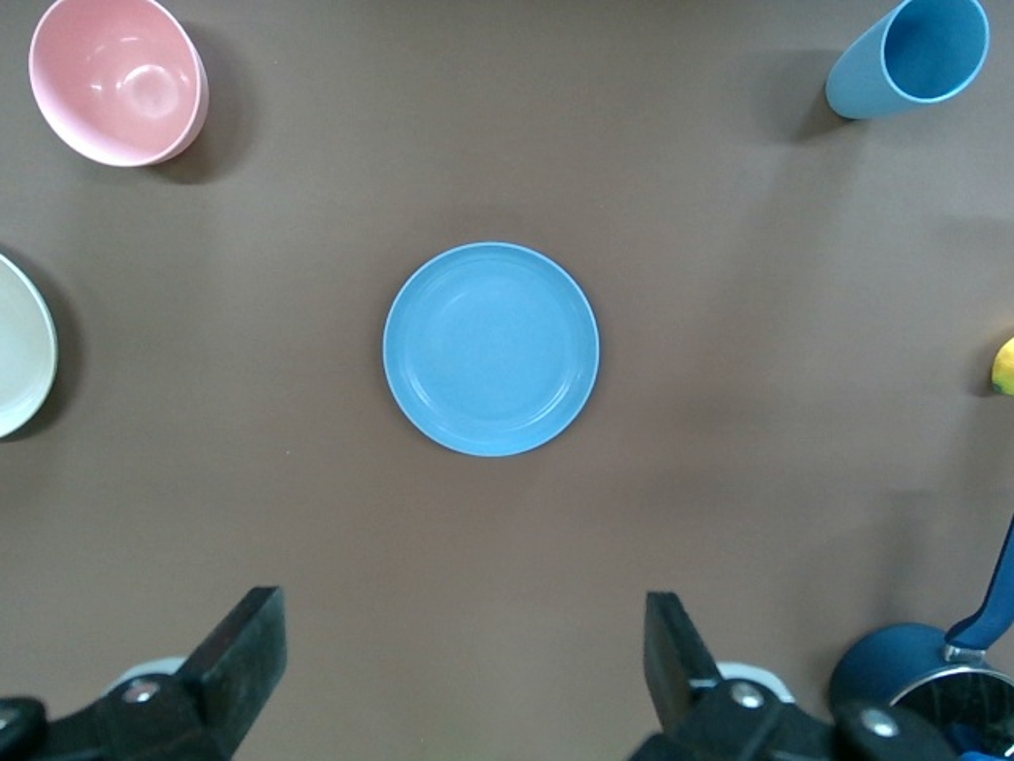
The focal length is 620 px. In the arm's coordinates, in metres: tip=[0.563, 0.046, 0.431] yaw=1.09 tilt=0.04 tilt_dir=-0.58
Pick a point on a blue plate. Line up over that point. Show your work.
Blue plate: pixel (491, 333)
Going straight down, the gripper lands at: (497, 373)
Error right in the image ~ -0.005 m
Error up in the image ~ 0.039 m
Image right, in the arm's axes = (cos(yaw), sin(yaw)) = (cos(1.09), sin(1.09)) = (0.462, 0.887)
Image up, in the arm's axes = (-sin(yaw), cos(yaw)) = (-0.887, 0.462)
Move = error right * image right + error up * image up = -0.005 * (0.462, 0.887) + 0.039 * (-0.887, 0.462) = (-0.037, 0.014) m
New position = tip + move = (0.563, 0.046) + (-0.037, 0.014) = (0.526, 0.060) m
Distance to move = sqrt((-0.037)**2 + 0.014**2) = 0.040 m
Lined up already (within 0.02 m)? 0.040 >= 0.02, so no
